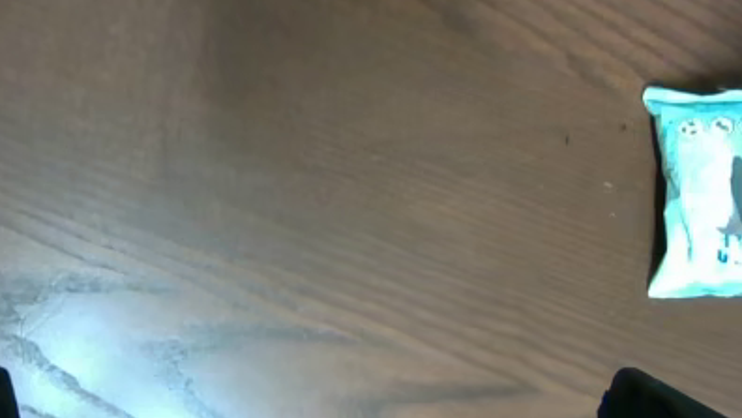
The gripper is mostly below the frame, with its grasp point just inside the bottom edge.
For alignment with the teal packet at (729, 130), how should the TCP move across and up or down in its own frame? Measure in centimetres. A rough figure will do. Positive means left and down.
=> -25, 5
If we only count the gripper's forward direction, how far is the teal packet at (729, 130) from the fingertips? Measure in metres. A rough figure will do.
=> 0.27
